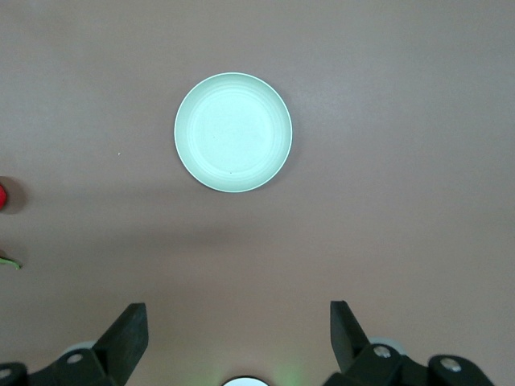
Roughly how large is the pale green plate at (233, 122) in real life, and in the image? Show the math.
True size ≈ 22.5 cm
Edges: (233, 72), (233, 191)
Apparent size = 191 - 72 = 119 px
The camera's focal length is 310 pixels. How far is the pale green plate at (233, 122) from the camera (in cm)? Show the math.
Depth = focal length · true size / apparent size = 310 · 22.5 / 119 = 58.6 cm
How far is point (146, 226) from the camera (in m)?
0.65
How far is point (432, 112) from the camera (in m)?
0.60
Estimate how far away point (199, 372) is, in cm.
70.5
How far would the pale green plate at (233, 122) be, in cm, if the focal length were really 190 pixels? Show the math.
Depth = focal length · true size / apparent size = 190 · 22.5 / 119 = 35.9 cm
